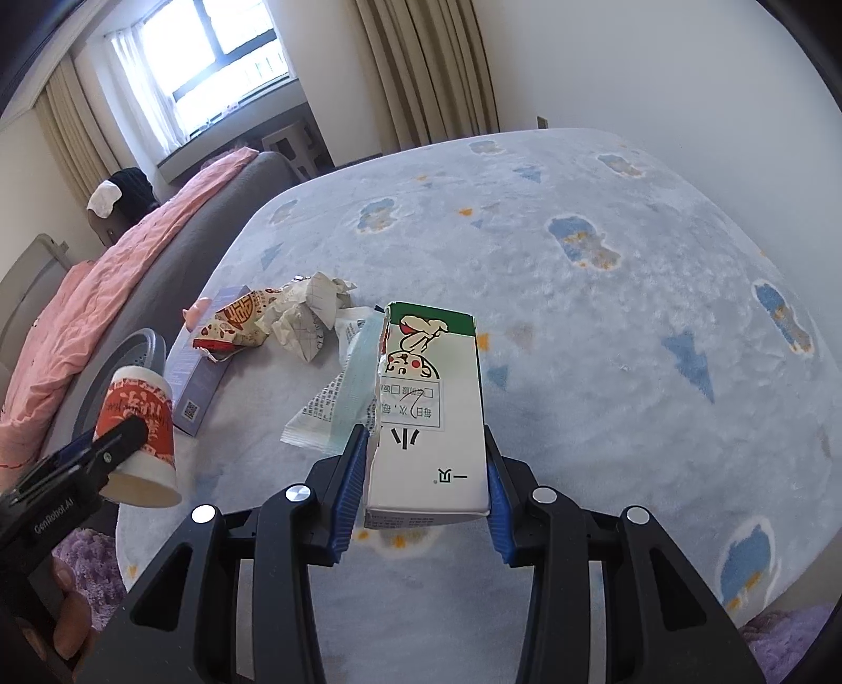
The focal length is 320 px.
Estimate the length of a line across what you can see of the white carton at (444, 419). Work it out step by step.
Real span: about 3.5 cm
Endpoints: (376, 414), (483, 423)
Apparent span = sqrt((483 - 376)^2 + (423 - 414)^2) = 107 px
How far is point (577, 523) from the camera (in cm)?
6.2
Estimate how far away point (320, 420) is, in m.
0.160
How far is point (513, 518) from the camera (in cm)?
7.0
